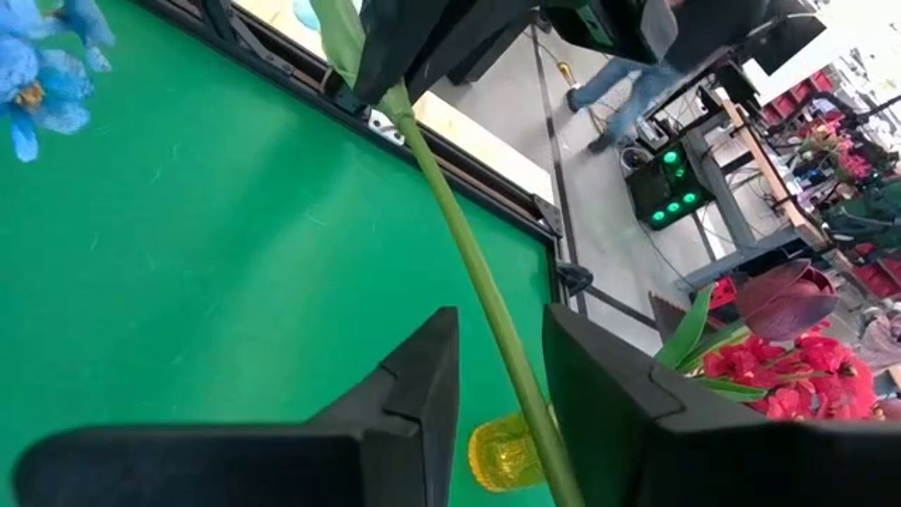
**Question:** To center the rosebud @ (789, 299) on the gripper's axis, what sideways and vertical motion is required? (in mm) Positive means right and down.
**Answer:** [159, 47]

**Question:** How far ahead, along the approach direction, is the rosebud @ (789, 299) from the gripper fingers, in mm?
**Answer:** 106

